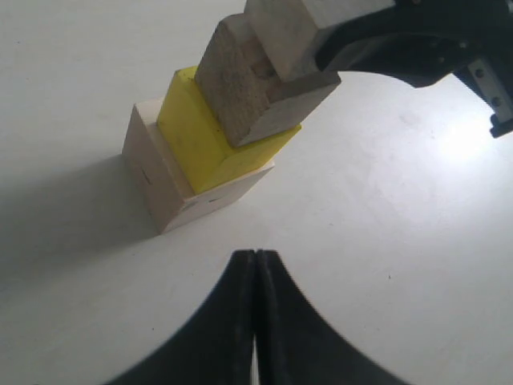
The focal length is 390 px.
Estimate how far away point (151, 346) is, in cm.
29.0
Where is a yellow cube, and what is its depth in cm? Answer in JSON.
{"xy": [211, 164], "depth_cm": 23.3}
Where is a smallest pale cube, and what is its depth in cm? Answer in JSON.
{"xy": [173, 204], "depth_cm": 27.8}
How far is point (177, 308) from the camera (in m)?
0.308
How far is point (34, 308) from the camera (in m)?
0.272
